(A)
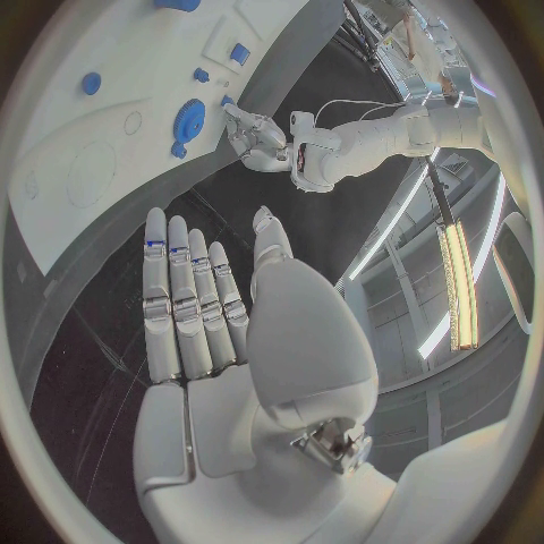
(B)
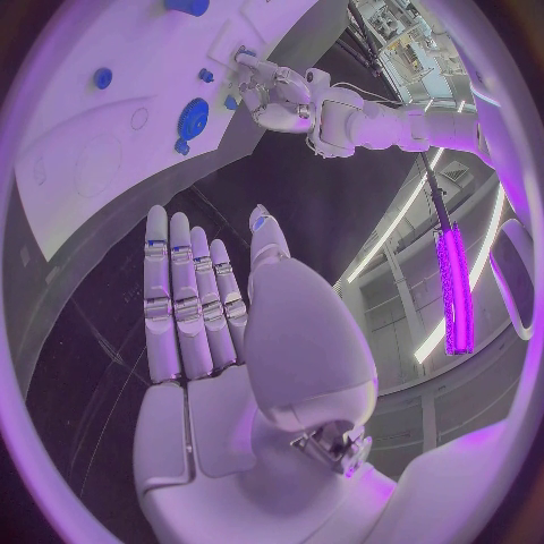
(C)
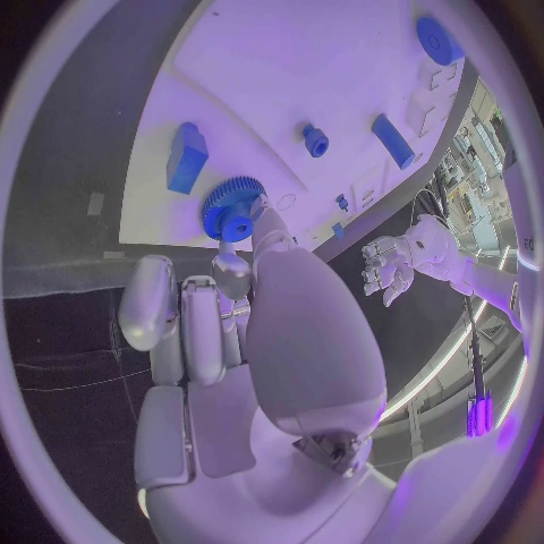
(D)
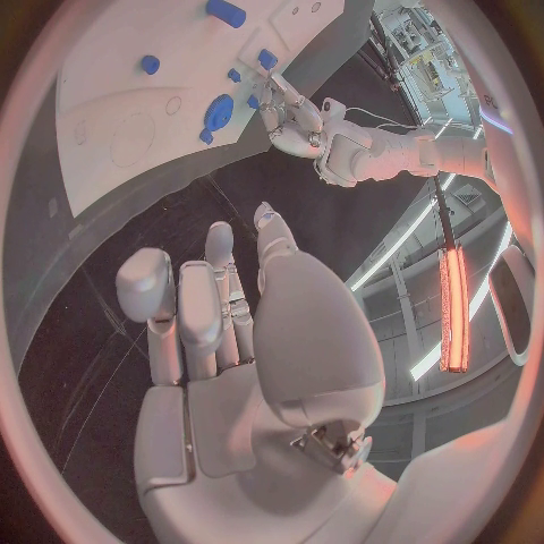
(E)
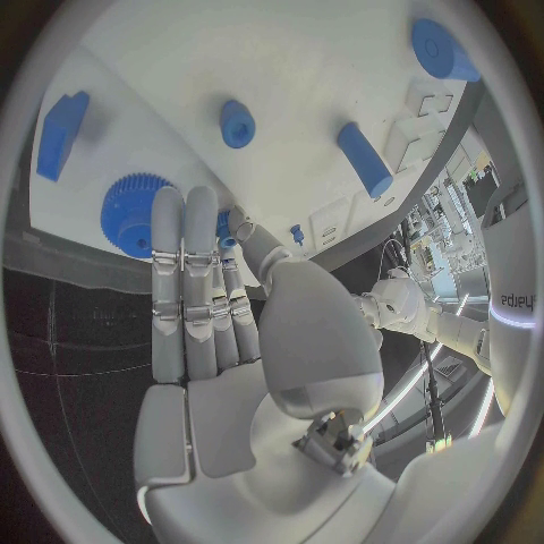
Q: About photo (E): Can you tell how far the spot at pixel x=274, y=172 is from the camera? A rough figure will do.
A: Its depth is about 94 mm.
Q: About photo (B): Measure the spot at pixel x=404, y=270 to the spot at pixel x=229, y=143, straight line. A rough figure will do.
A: Estimated: 2880 mm.
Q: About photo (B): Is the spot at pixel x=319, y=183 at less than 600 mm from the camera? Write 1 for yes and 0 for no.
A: 0
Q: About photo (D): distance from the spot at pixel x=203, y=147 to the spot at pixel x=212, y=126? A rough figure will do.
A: Somewhere around 64 mm.
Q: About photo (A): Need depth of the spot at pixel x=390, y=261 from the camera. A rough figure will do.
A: Looks like 2030 mm.
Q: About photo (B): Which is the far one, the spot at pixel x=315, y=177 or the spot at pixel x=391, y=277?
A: The more distant is the spot at pixel x=391, y=277.
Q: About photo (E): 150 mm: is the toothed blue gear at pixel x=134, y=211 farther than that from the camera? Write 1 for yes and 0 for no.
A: 0
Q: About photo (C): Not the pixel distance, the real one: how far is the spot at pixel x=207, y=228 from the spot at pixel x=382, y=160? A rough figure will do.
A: 219 mm or so.
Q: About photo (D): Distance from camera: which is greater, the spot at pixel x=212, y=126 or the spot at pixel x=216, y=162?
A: It would be the spot at pixel x=216, y=162.
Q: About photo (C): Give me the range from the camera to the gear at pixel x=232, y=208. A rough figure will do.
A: Roughly 110 mm from the viewpoint.
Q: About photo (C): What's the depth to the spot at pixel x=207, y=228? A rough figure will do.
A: Somewhere near 115 mm.
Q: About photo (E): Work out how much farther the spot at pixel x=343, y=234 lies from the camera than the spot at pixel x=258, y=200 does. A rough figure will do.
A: Something like 143 mm.
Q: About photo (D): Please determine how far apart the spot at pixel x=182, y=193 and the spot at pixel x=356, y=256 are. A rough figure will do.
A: The distance is about 1316 mm.
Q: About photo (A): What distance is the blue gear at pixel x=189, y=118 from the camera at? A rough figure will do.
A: 158 mm or so.
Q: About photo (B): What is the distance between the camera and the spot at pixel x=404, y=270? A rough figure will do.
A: Roughly 1942 mm from the viewpoint.
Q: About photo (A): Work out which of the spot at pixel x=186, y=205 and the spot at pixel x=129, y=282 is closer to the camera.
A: The spot at pixel x=129, y=282 is closer.
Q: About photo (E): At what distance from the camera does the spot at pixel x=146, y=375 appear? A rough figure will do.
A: It's roughly 455 mm from the lens.
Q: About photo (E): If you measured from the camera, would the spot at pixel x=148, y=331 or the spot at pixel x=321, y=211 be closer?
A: It's the spot at pixel x=321, y=211.
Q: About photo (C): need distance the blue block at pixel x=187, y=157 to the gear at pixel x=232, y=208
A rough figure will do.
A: Straight line: 58 mm.
